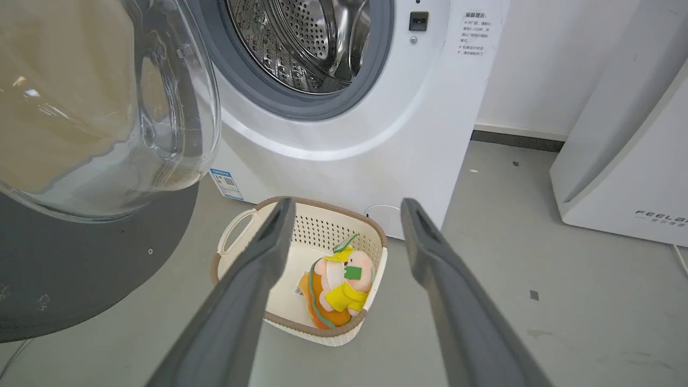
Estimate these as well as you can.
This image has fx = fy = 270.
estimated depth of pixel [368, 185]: 536 mm
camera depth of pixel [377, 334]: 515 mm
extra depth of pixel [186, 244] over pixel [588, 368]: 261 mm
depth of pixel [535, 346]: 478 mm
